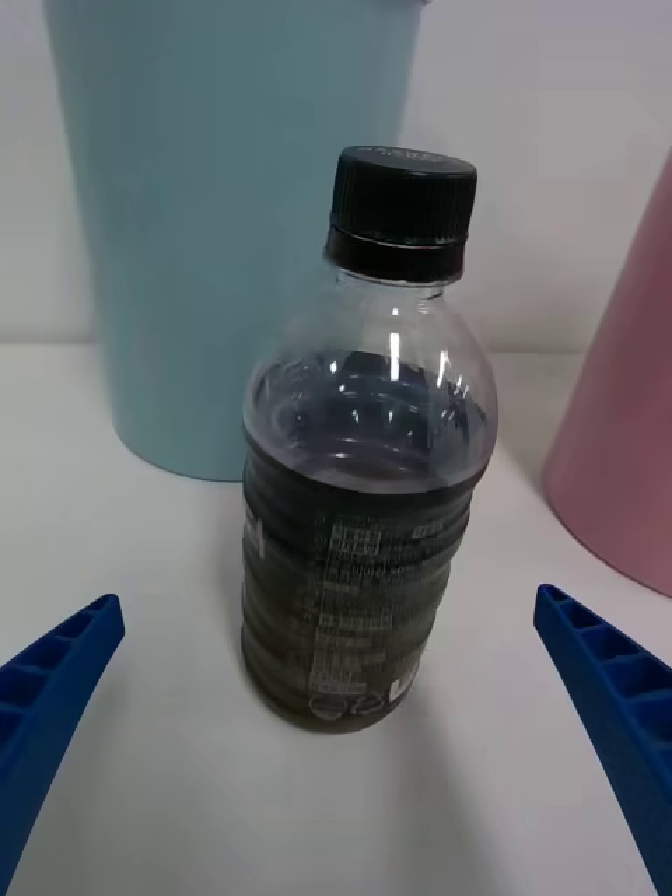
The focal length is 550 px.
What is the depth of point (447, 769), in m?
0.19
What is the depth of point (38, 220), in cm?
36.2
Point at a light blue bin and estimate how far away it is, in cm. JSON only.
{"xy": [203, 172], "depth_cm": 20.7}
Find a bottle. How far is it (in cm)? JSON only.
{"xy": [367, 445], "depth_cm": 12.5}
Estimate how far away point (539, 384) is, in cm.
43.6
